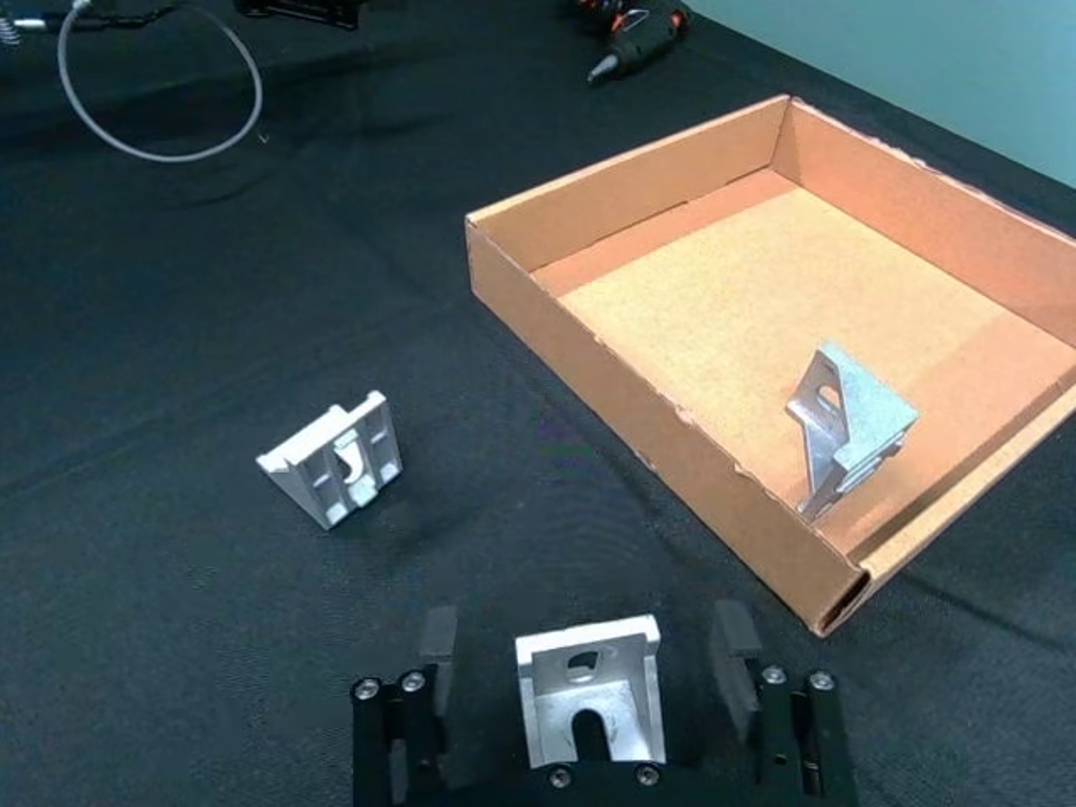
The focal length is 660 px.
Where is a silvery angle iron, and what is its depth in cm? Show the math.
Position in the image: (587, 703)
Endpoints: (521, 695), (660, 687)
Size in pixels = √((660 − 521)² + (695 − 687)²) = 139 px
Real size ≈ 3.6 cm
Depth = focal length × real size ÷ size in pixels = 660 × 3.6 ÷ 139 = 17.1 cm
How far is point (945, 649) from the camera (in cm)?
20.1
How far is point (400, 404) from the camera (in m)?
0.259
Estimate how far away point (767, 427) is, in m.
0.253
